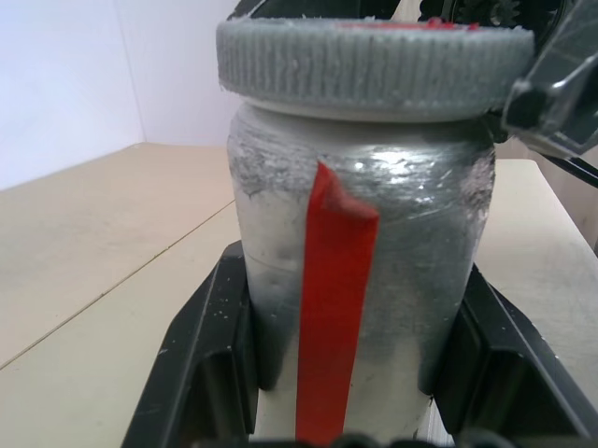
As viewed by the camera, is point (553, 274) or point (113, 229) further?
point (113, 229)

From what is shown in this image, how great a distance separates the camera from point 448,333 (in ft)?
0.215

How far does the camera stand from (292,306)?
0.060 metres

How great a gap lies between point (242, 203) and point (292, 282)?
15 mm

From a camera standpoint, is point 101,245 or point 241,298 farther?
point 101,245

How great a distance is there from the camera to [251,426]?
0.219 feet

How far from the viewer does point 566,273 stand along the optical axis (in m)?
0.305

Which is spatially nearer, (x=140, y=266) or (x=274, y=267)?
(x=274, y=267)

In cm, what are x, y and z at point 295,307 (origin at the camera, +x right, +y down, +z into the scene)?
(-0.1, 1.4, 6.0)

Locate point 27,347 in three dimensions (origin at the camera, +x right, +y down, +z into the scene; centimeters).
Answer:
(-19.2, 8.6, 25.3)

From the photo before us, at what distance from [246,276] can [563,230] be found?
0.413m

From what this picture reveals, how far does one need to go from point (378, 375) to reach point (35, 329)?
0.986 feet

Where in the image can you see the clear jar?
(412, 253)

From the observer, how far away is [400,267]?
0.181ft

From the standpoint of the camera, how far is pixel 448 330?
2.58 inches

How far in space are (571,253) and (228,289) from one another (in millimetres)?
371

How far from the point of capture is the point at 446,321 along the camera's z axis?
0.208 ft

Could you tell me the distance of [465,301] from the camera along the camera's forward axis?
6.6 cm
